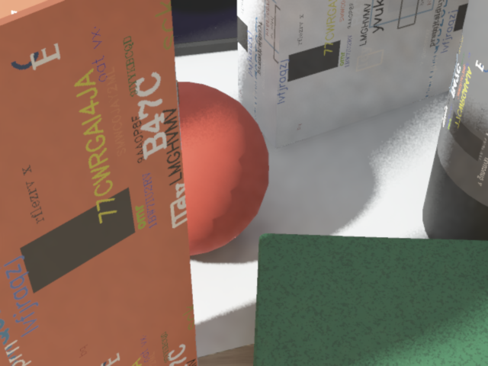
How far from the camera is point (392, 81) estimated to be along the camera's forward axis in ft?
1.26

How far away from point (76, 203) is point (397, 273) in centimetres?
13.7

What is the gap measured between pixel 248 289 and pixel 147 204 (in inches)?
5.17

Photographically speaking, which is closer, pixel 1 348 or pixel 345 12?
pixel 1 348

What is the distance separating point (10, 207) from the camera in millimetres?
157

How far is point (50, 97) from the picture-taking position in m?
0.15

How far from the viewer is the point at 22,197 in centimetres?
15.7

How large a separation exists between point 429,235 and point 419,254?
5.8 cm

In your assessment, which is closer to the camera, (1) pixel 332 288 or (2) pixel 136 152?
(2) pixel 136 152

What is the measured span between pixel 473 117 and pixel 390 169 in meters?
0.09

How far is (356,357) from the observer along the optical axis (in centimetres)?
24.2

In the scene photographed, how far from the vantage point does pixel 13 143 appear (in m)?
0.15

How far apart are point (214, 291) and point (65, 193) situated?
152mm

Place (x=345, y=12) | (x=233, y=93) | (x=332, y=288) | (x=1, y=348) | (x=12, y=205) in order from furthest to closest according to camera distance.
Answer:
(x=233, y=93)
(x=345, y=12)
(x=332, y=288)
(x=1, y=348)
(x=12, y=205)

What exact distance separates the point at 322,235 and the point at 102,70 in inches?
5.73

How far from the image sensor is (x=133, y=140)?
0.17m

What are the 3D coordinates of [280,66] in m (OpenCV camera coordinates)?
(0.017, -0.053, 0.342)

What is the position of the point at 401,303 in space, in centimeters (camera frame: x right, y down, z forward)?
(5.4, 4.1, 25.8)

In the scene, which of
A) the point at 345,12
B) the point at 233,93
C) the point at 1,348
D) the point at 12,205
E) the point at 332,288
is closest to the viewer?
the point at 12,205

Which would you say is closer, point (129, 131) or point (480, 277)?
point (129, 131)

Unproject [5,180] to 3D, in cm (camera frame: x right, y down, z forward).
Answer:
(-4.8, -0.1, 15.2)

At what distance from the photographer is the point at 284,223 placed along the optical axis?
0.34 metres

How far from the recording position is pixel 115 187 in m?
0.17
